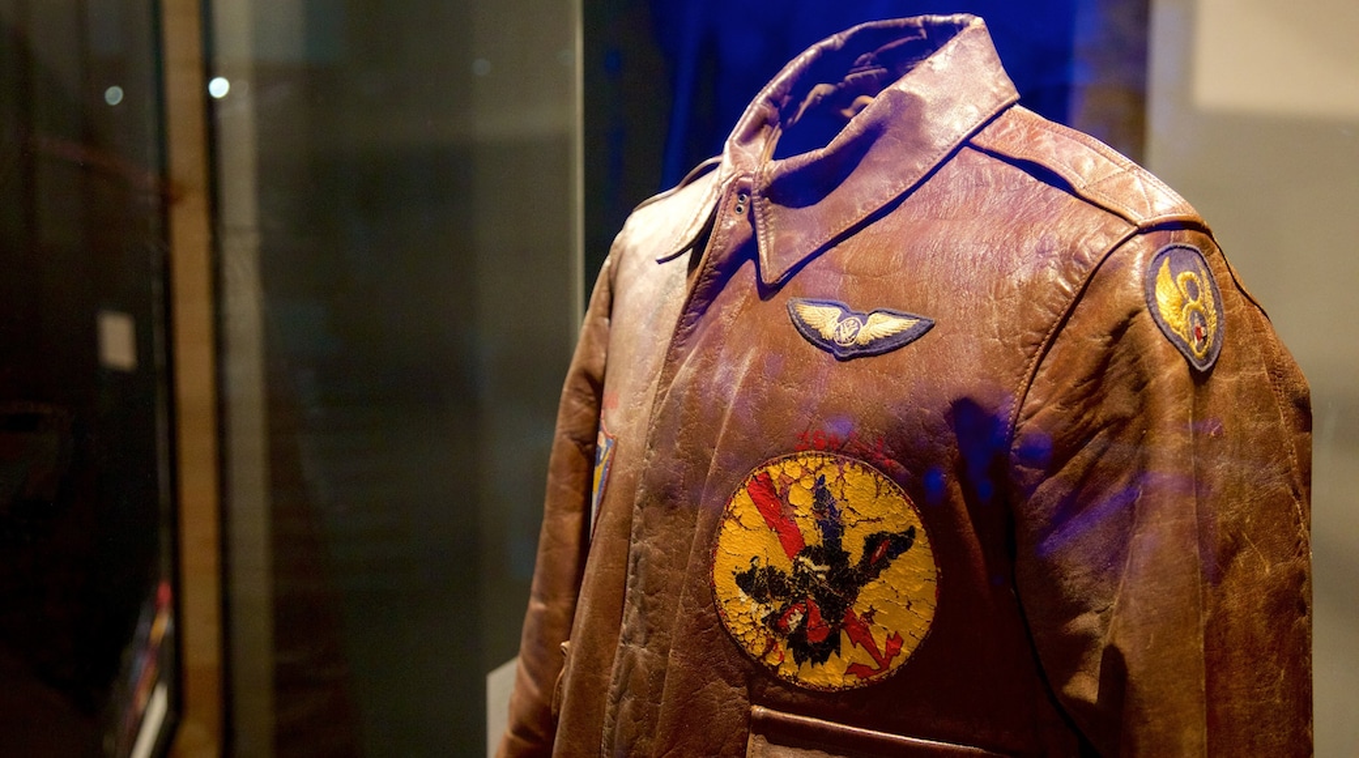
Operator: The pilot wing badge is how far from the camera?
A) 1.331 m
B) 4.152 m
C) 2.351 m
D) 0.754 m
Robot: D) 0.754 m
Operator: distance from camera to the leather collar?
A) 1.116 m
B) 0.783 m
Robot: B) 0.783 m
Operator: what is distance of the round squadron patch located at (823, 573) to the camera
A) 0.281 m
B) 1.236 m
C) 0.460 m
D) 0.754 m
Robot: D) 0.754 m
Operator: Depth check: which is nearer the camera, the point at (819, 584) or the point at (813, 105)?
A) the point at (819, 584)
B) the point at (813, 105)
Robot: A) the point at (819, 584)
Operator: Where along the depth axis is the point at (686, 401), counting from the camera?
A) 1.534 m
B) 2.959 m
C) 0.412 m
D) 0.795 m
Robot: D) 0.795 m
